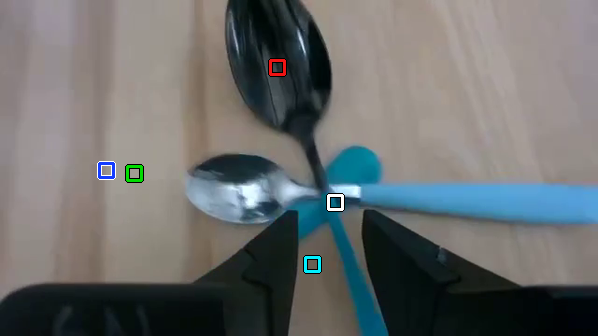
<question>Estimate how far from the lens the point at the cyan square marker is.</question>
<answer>12.2cm</answer>
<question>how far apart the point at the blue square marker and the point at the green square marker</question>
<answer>1.4cm</answer>
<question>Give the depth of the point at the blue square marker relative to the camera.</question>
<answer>13.8cm</answer>
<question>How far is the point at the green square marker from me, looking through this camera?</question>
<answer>13.7cm</answer>
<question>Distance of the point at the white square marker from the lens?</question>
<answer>12.5cm</answer>
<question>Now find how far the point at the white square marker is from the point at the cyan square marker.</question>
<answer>2.7cm</answer>
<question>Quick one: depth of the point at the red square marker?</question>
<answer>12.1cm</answer>
